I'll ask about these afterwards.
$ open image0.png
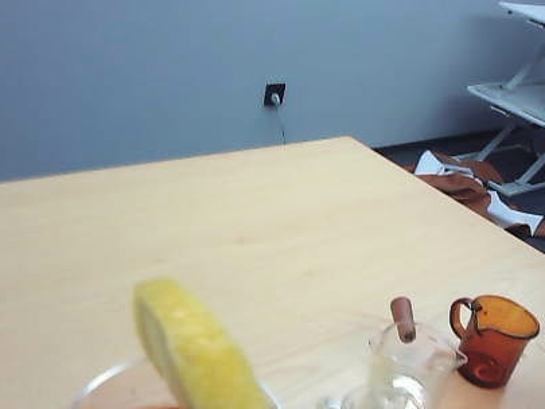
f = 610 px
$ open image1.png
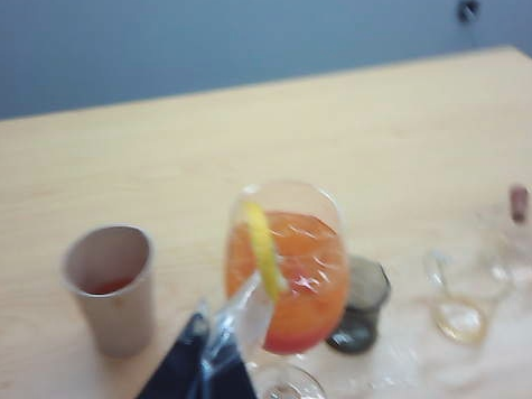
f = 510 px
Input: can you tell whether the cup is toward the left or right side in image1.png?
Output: left
